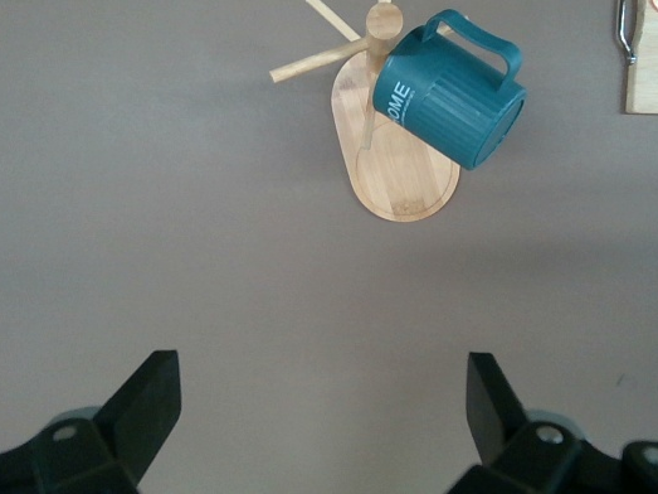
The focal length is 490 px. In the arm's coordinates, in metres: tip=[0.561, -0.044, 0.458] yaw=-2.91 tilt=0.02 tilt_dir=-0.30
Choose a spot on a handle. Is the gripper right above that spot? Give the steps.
Handle: pixel (463, 27)
Spot straight below the gripper: (353, 217)
Offset right in the image ≈ 0.088 m
Offset up in the image ≈ 0.167 m
Image right, in the arm's axes = (cos(yaw), sin(yaw)) = (cos(-2.91), sin(-2.91)) = (-0.973, -0.230)
Image up, in the arm's axes = (-sin(yaw), cos(yaw)) = (0.230, -0.973)
Move = offset right × image right + offset up × image up = 0.088 × (-0.973, -0.230) + 0.167 × (0.230, -0.973) = (-0.047, -0.183) m
Goal = tip + move = (0.561, -0.044) + (-0.047, -0.183) = (0.514, -0.227) m
Distance to move = √((-0.047)² + (-0.183)²) = 0.189 m
Lined up (within 0.02 m)? 0.189 ≥ 0.02, so no
